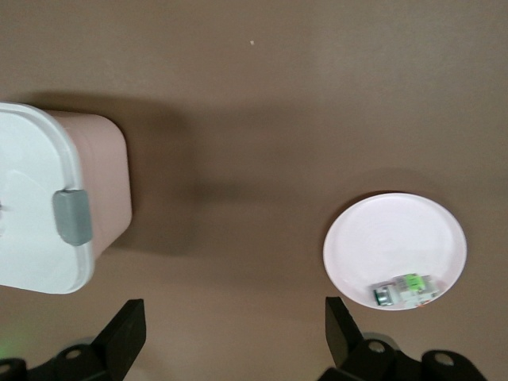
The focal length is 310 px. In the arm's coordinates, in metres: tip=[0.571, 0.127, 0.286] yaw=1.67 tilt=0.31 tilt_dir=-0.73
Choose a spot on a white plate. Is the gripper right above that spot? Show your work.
White plate: at (392, 234)
Going straight down, the gripper lands at: (293, 169)
Error right in the picture ≈ 0.141 m
Error up in the picture ≈ -0.085 m
Picture right, in the arm's axes = (cos(yaw), sin(yaw)) = (cos(1.67), sin(1.67)) = (-0.099, 0.995)
Picture up, in the arm's axes = (-sin(yaw), cos(yaw)) = (-0.995, -0.099)
Move = error right × picture right + error up × picture up = 0.141 × (-0.099, 0.995) + (-0.085) × (-0.995, -0.099) = (0.071, 0.149) m
Goal = tip + move = (0.571, 0.127) + (0.071, 0.149) = (0.642, 0.276) m
Length of the move = √(0.071² + 0.149²) = 0.165 m
Lined up (within 0.02 m)? 0.165 ≥ 0.02, so no
